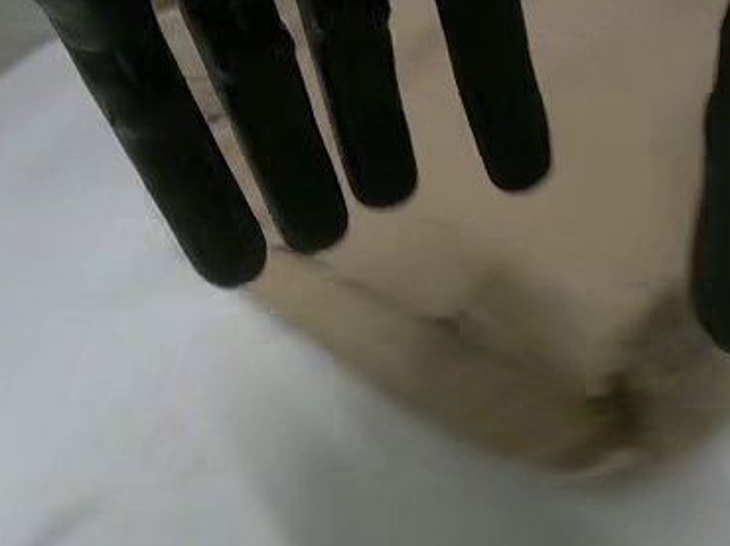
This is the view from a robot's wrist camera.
The surface at (671, 541) sits 6.0 inches from the camera.
Measured point to point, the surface at (362, 442) and the surface at (285, 338) are 2.4 inches apart.
Between the surface at (677, 479) and the surface at (362, 442), the object deeper in the scene is the surface at (362, 442).
The actual distance between the surface at (541, 495) and the surface at (529, 414) is close to 0.9 inches.
Of the two, the surface at (529, 414) and the surface at (296, 274), the one nearest the camera is the surface at (529, 414).
The depth of the surface at (541, 495) is 6.8 inches.
The camera sees the surface at (285, 338) at a depth of 10.3 inches.
